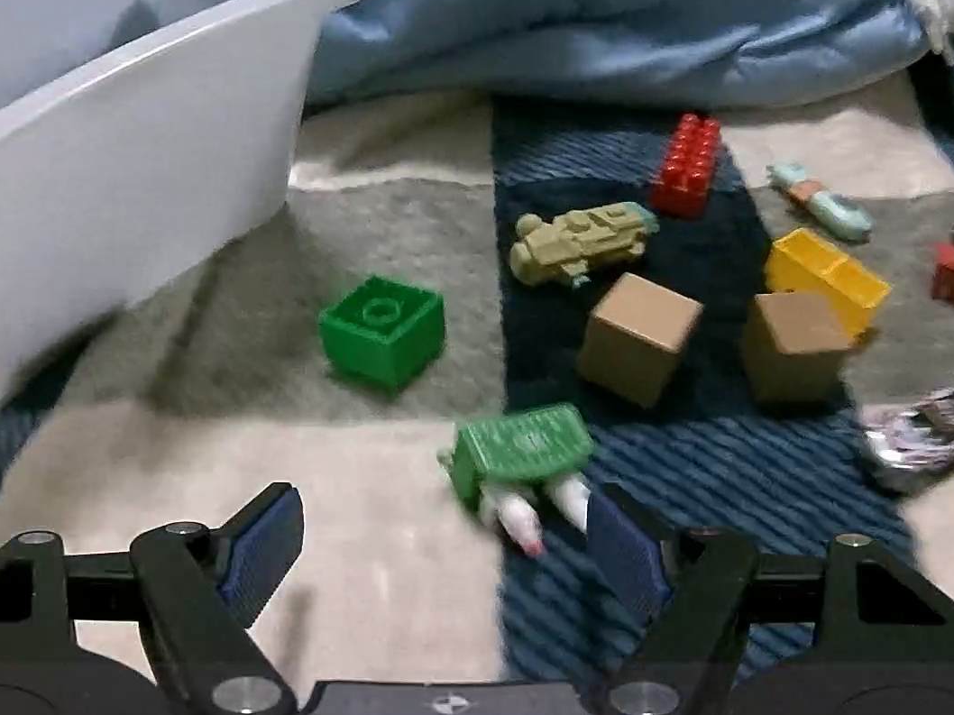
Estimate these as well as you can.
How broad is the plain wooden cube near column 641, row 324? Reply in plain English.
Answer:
I'd put it at 31 mm.
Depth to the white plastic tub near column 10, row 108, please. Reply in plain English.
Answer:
The white plastic tub near column 10, row 108 sits about 133 mm away.
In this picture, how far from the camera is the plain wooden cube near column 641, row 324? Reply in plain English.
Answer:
I'd estimate 207 mm.
